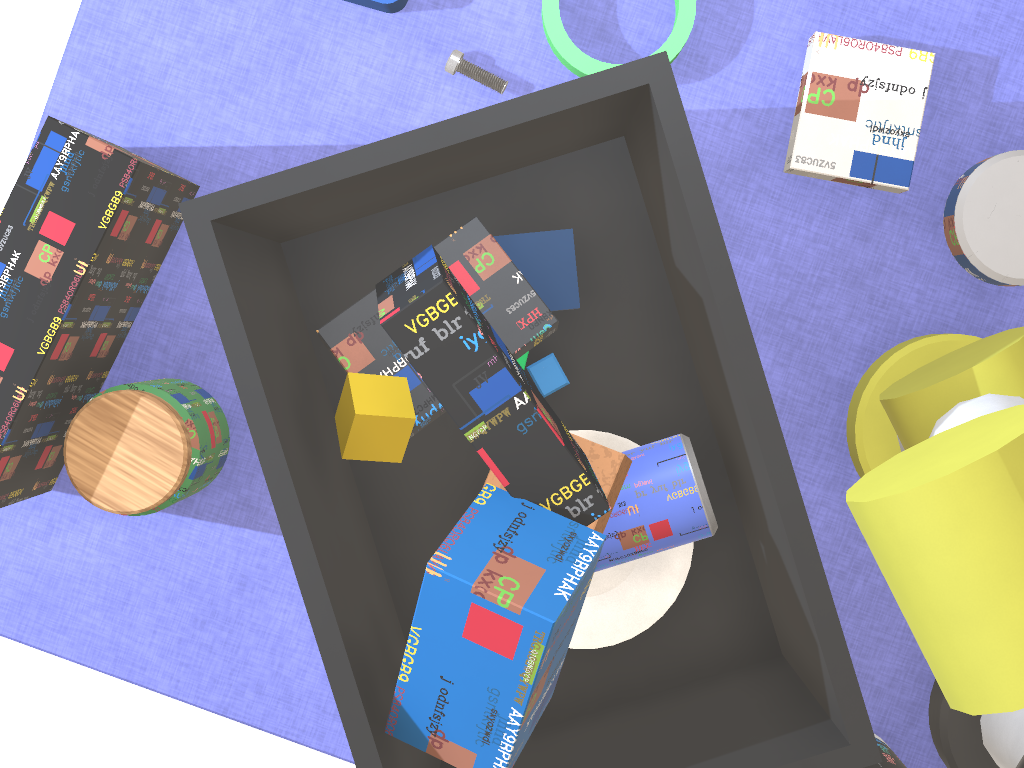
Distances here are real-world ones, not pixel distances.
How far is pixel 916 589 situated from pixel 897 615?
37.9cm

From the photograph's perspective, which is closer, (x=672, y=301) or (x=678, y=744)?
(x=678, y=744)

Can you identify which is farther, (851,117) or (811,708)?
(851,117)

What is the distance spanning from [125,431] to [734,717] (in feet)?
1.288

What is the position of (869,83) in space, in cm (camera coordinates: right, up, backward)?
(22.5, 18.9, -96.7)

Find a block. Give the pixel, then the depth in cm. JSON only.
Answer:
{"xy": [546, 265], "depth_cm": 94.9}

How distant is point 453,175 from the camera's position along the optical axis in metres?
0.919

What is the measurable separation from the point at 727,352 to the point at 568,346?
21.7cm

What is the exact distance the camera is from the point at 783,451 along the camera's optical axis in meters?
0.784

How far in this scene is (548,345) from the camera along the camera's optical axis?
1000 millimetres

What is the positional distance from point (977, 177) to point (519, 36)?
30.4 centimetres

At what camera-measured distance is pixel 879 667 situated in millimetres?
1008

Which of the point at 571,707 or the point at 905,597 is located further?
the point at 571,707

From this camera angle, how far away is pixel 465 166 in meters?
0.892

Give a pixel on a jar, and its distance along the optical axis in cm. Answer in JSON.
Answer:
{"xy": [146, 445], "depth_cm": 89.3}

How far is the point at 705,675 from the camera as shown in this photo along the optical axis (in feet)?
3.304

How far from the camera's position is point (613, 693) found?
3.308ft

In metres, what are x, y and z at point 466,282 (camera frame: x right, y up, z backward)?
(-0.028, 0.061, -0.929)

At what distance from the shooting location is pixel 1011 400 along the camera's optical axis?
0.827 metres
